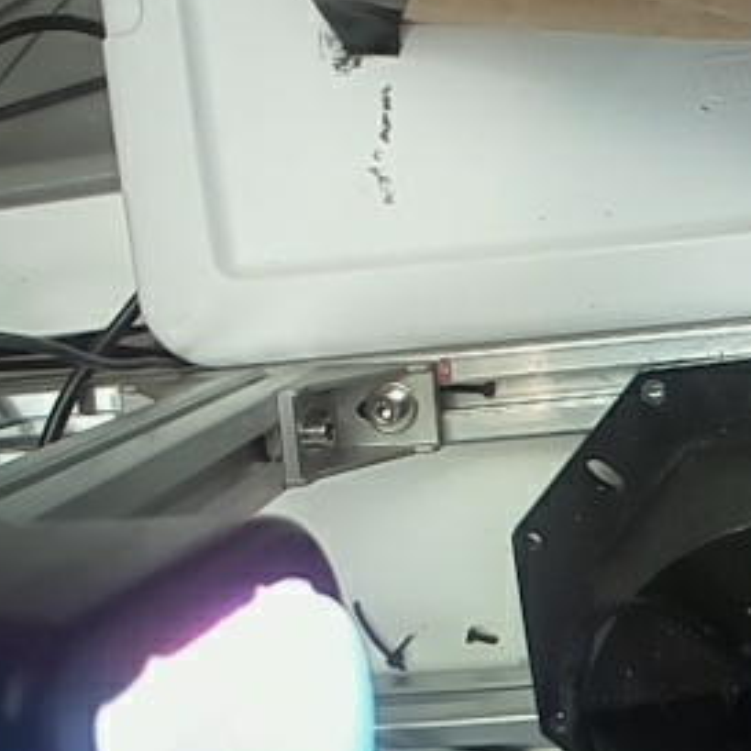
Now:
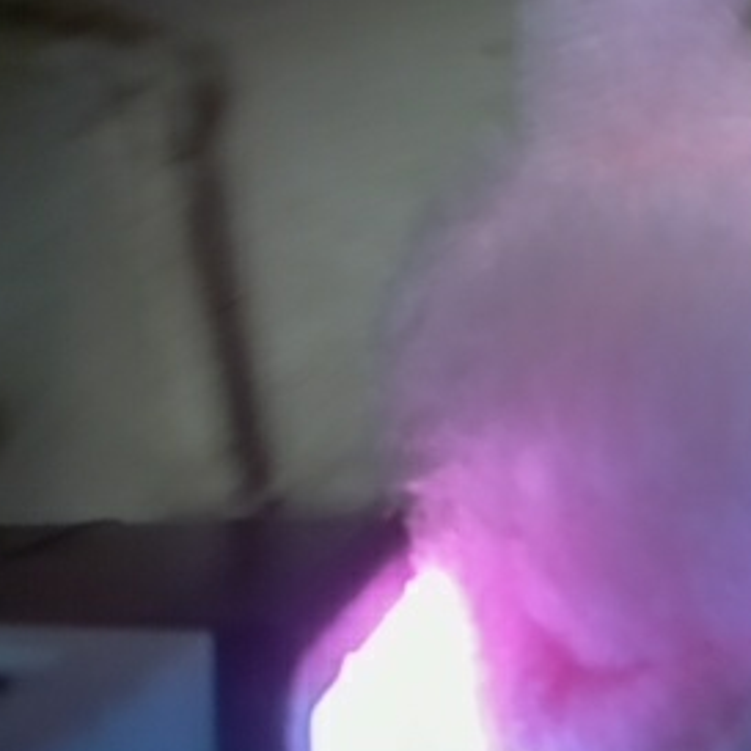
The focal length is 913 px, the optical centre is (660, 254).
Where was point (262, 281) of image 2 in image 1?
out of view
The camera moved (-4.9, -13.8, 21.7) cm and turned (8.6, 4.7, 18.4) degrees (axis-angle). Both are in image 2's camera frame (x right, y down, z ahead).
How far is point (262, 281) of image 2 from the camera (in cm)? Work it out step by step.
Same point in image 1: out of view, so can't triangulate
Estimated depth ~ 8.1 cm
